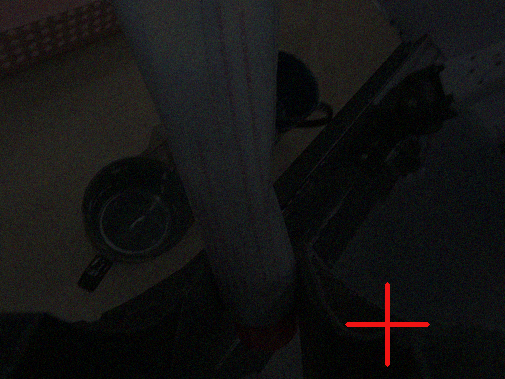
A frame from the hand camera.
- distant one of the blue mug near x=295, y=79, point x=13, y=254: The blue mug near x=295, y=79.
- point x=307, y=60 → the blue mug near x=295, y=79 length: 16 cm.
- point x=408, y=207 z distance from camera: 57 cm.
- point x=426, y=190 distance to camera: 59 cm.
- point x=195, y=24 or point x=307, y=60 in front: Point x=195, y=24.
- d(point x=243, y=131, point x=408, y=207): 56 cm.
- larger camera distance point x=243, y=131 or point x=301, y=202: Point x=301, y=202.
